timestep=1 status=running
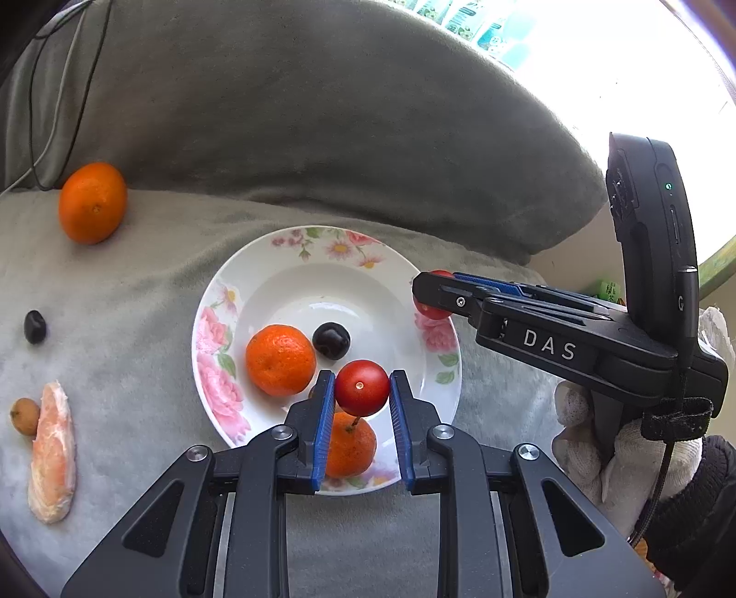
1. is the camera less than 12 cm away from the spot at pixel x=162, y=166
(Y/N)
N.
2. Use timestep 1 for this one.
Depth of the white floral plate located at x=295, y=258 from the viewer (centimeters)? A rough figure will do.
19 cm.
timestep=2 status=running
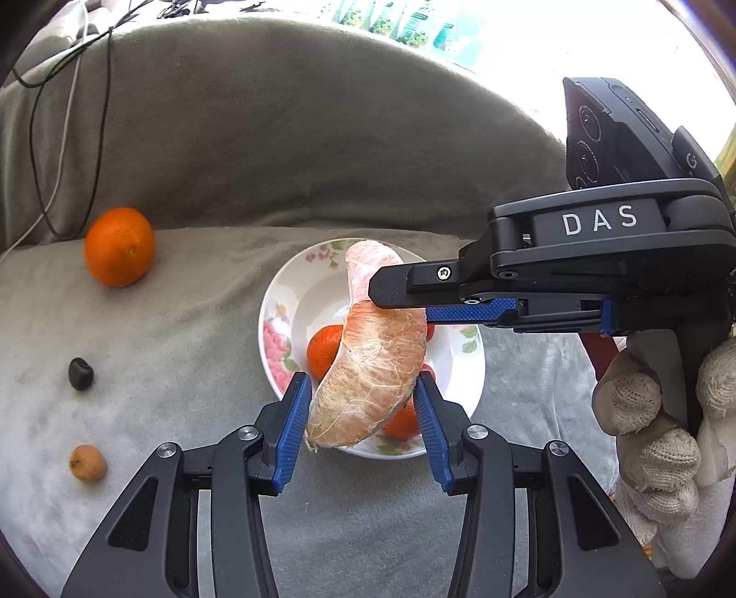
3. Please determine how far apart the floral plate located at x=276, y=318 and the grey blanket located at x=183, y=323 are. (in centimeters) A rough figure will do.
8 cm.
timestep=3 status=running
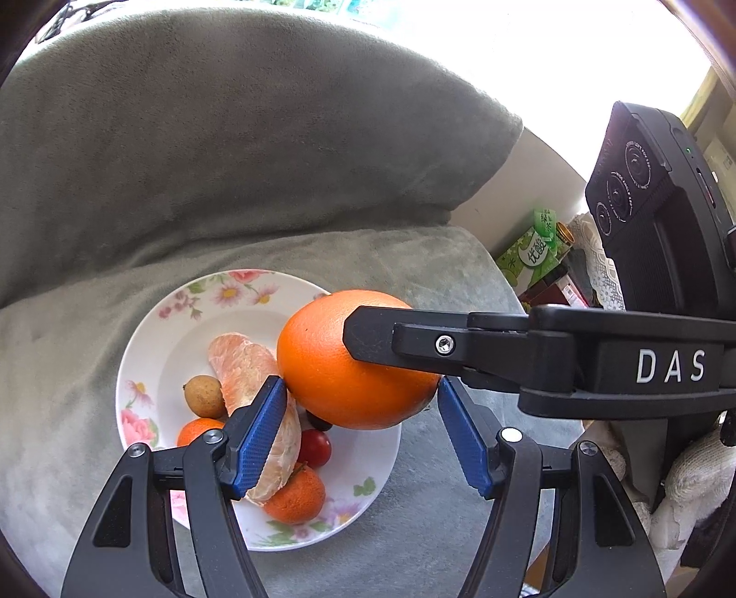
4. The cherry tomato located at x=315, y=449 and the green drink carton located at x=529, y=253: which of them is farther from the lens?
The green drink carton.
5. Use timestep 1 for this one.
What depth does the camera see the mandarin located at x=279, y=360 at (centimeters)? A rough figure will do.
14 cm.
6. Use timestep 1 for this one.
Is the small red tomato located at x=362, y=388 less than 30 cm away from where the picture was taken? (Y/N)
Y.
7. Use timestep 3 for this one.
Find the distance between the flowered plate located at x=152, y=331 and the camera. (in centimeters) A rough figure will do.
13 cm.
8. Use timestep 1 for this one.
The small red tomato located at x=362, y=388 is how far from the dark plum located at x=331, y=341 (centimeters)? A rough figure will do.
7 cm.
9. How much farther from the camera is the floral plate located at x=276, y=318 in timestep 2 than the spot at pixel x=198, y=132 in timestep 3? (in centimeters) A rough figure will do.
8 cm.
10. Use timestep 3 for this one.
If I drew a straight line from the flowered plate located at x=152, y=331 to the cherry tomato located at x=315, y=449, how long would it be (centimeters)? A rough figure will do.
11 cm.
